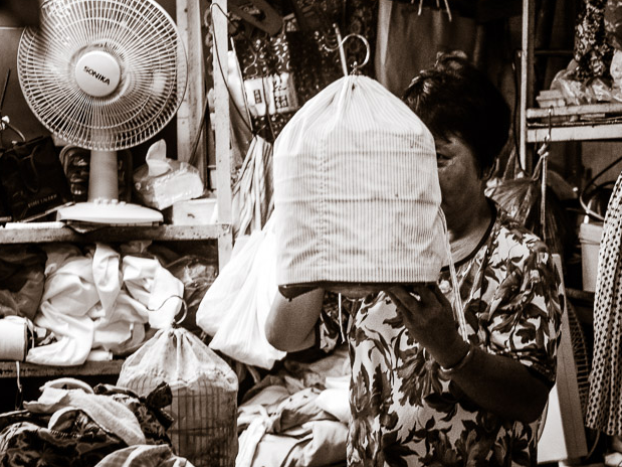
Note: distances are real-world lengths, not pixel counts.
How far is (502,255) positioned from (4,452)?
105cm

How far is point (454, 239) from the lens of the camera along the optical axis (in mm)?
2370

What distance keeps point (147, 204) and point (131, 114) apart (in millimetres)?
523

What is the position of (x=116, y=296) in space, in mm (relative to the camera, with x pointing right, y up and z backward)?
(-761, -247, -4438)

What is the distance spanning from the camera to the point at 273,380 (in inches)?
180

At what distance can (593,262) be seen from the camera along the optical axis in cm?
393

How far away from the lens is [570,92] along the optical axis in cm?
392

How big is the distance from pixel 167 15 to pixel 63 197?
926mm

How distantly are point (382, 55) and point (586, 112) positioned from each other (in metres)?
1.48

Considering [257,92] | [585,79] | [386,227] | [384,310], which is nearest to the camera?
[386,227]

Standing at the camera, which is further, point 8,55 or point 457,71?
point 8,55

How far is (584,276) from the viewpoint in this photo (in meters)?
3.99

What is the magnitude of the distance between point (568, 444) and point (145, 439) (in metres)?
1.87

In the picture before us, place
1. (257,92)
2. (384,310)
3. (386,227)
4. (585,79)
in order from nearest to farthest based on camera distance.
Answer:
(386,227), (384,310), (585,79), (257,92)

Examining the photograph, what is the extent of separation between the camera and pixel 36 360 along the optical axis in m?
4.33

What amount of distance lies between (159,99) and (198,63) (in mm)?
701

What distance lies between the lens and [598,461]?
3.77 meters

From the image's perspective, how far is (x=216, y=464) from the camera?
11.0ft

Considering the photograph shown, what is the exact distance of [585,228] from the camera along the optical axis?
395 centimetres

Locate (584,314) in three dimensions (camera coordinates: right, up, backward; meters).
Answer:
(1.06, -0.31, -4.28)

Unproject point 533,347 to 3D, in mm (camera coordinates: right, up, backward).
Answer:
(436, -224, -2177)

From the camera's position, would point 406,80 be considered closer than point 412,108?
No
